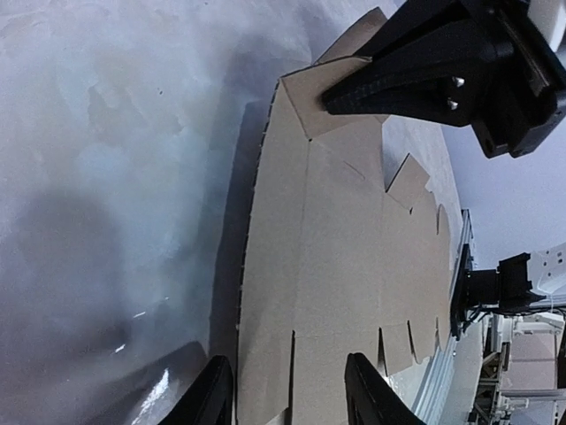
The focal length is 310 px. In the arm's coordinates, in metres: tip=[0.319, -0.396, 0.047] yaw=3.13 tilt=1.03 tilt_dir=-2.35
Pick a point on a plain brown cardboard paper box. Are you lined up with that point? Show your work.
Plain brown cardboard paper box: at (347, 267)
Going straight down, the gripper lands at: (236, 355)
Gap right in the image ≈ 0.093 m
Gap up in the image ≈ 0.036 m
Image right, in the arm's axes = (cos(yaw), sin(yaw)) = (cos(3.13), sin(3.13)) = (-1.000, 0.012)
Image up, in the arm's axes = (-sin(yaw), cos(yaw)) = (-0.012, -1.000)
Move = gap right × image right + gap up × image up = 0.093 × (-1.000, 0.012) + 0.036 × (-0.012, -1.000) = (-0.093, -0.035) m
New position = tip + move = (0.319, -0.396) + (-0.093, -0.035) = (0.226, -0.431) m
Distance to move = √((-0.093)² + (-0.035)²) = 0.099 m
Lined up (within 0.02 m)? 0.099 ≥ 0.02, so no
